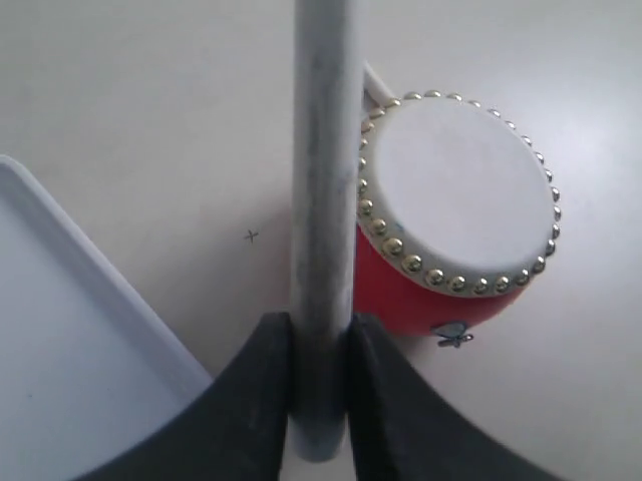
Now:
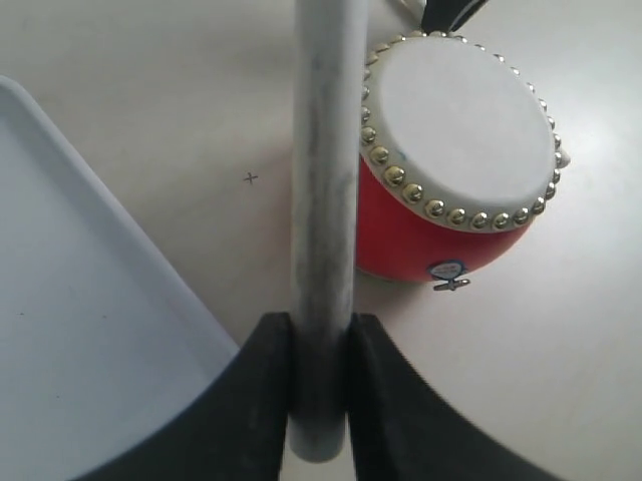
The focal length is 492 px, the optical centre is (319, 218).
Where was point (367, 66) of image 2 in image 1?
[362, 134]
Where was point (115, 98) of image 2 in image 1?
[115, 164]
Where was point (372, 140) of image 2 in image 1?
[369, 212]
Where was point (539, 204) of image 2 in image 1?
[539, 264]
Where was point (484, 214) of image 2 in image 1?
[484, 281]
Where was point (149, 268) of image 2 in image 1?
[156, 338]
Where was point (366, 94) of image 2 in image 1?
[362, 165]
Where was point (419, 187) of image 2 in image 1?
[418, 258]
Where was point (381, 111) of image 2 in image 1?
[378, 182]
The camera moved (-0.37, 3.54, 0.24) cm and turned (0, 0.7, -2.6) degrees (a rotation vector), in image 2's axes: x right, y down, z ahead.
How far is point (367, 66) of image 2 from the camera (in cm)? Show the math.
In image 1: (362, 134)
Lens distortion: small
Without the rotation = (362, 134) rotated by (0, -0.7, 2.6) degrees = (360, 136)
Shift in y = 136 - 66 = 70 px
Pixels from centre = 136 - 218 = -82 px
Depth = (focal length * move down - pixels from centre * move ahead) / shift = (492 * 3.54 - (-82) * 0.24) / 70 = (1741.68 - (-19.68)) / 70 = 1761.36 / 70 = 25.2 cm
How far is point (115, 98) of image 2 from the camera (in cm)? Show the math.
In image 1: (115, 164)
Lens distortion: small
Without the rotation = (115, 164) rotated by (0, -0.7, 2.6) degrees = (111, 154)
Shift in y = 154 - 98 = 56 px
Pixels from centre = 154 - 218 = -64 px
Depth = (focal length * move down - pixels from centre * move ahead) / shift = (492 * 3.54 - (-64) * 0.24) / 56 = (1741.68 - (-15.36)) / 56 = 1757.04 / 56 = 31.4 cm
